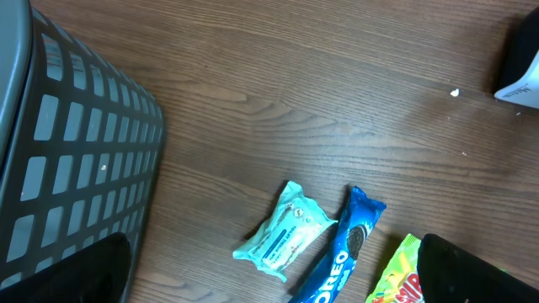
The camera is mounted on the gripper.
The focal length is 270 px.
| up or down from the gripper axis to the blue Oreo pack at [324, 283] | down |
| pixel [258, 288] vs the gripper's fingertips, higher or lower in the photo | lower |
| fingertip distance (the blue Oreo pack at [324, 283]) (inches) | 11.3 |
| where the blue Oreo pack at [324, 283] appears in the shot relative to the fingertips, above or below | below |
